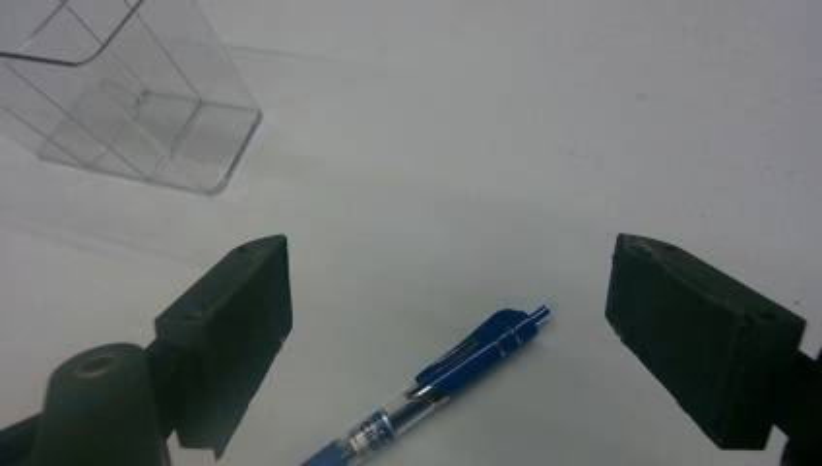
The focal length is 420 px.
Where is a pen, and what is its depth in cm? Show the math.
Position in the image: (456, 379)
Endpoints: (418, 377), (440, 407)
Apparent span = sqrt((440 - 418)^2 + (407 - 377)^2) = 37 px
Physical span ≈ 1.3 cm
Depth = focal length * physical span / apparent span = 420 * 1.3 / 37 = 14.8 cm
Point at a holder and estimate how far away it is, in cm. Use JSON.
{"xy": [126, 96], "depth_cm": 15.7}
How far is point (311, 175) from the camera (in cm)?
21.7
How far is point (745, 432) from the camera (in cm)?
6.5
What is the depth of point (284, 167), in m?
0.22
